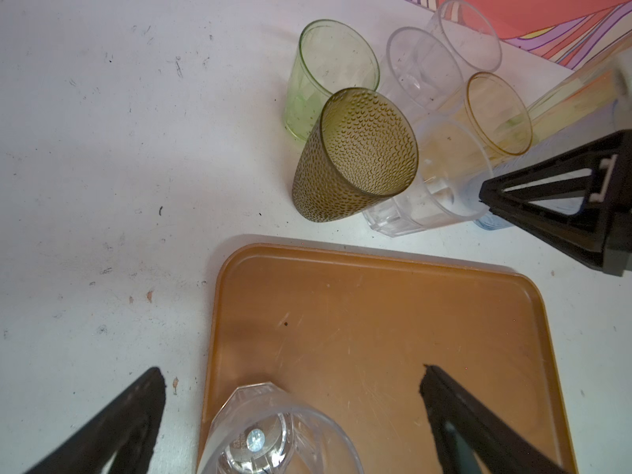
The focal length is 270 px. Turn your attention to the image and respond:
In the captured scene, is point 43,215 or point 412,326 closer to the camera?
point 43,215

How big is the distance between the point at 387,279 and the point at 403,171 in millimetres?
114

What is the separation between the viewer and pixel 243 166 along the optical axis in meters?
0.245

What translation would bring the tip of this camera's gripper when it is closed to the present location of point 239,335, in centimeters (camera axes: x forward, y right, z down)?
(11.3, -5.2, 2.4)

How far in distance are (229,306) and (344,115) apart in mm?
167

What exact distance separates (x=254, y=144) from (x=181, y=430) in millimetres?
227

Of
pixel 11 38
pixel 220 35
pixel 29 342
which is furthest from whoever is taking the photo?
pixel 220 35

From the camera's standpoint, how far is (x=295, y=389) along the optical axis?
0.708 ft

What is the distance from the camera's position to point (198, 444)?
18.4 cm

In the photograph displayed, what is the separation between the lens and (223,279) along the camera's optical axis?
0.684 ft

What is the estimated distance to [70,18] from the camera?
0.692 ft

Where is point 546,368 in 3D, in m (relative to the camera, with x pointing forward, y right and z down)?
(0.333, 0.262, 0.142)

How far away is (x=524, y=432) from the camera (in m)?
0.301

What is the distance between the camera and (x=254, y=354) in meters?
0.209

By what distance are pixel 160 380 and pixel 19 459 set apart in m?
0.154

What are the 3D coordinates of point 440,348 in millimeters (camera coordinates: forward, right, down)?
(282, 124, 105)

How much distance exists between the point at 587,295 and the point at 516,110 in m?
0.290

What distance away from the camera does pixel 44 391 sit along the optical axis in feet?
0.512

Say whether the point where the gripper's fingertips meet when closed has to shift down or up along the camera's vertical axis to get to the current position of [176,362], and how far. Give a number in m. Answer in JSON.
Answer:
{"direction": "down", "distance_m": 0.038}

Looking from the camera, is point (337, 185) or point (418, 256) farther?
point (418, 256)

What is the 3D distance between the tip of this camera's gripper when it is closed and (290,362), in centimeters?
13.3

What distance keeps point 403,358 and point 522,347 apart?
16.7 cm

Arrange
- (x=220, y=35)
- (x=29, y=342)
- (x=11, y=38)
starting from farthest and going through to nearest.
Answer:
(x=220, y=35) → (x=11, y=38) → (x=29, y=342)

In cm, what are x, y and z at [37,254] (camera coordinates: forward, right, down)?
(16.9, -19.5, 1.2)

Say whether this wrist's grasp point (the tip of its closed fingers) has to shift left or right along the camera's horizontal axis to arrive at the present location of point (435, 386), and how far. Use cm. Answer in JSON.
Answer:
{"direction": "right", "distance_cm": 4.6}

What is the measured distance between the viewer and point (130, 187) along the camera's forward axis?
201 millimetres

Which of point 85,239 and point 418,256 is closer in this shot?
point 85,239
